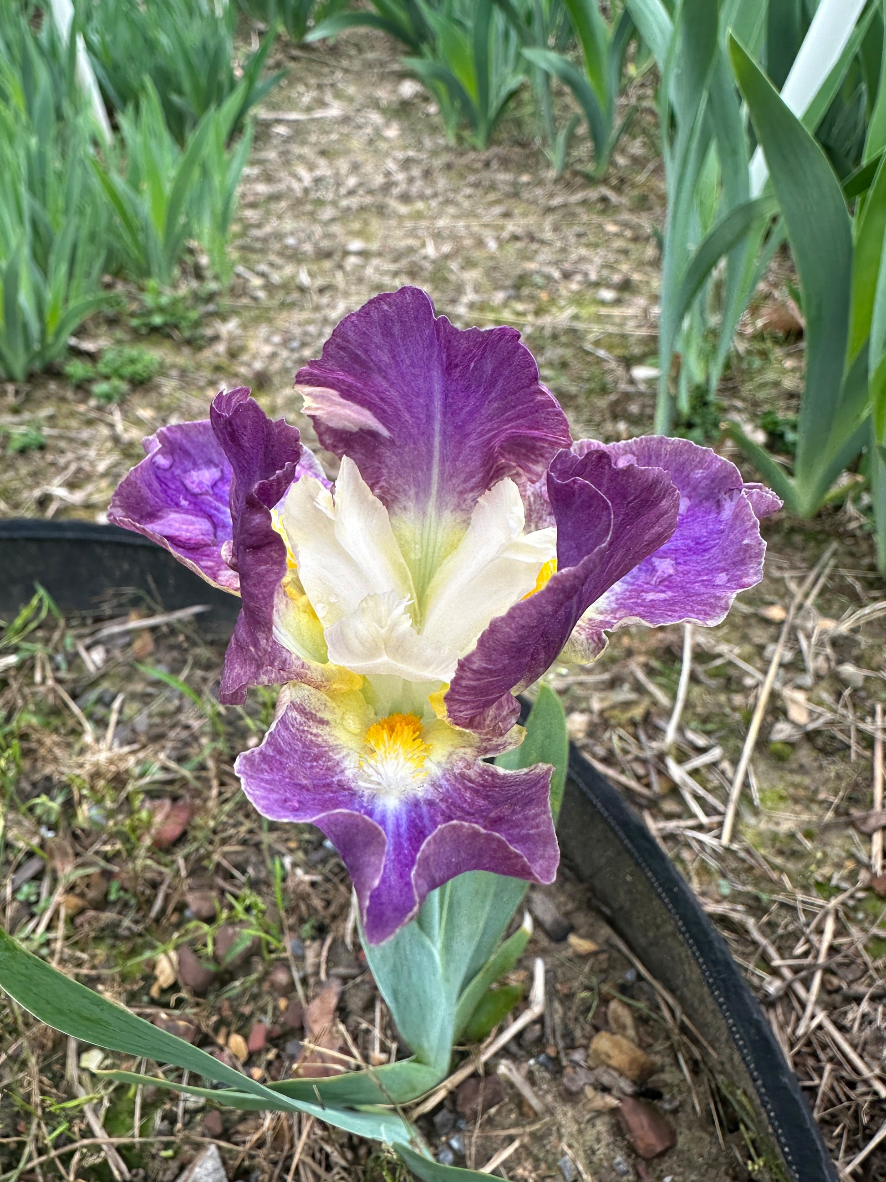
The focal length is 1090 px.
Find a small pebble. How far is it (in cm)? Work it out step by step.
Location: (620, 1057)
Opposite edges: (591, 1041), (654, 1072)
Span in the image = √((654 − 591)² + (1072 − 1041)²) = 70 px
True span ≈ 1.5 cm
Distance from the camera = focal length × true span / span in the image = 1090 × 1.5 / 70 = 23.4 cm
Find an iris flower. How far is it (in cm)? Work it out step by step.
Location: (430, 585)
Opposite edges: (364, 930), (525, 349)
Span in the image = √((525 − 364)² + (930 − 349)²) = 603 px
True span ≈ 9.2 cm
Distance from the camera = focal length × true span / span in the image = 1090 × 9.2 / 603 = 16.6 cm
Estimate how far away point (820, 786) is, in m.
0.294
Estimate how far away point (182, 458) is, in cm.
19.1
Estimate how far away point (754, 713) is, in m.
0.311
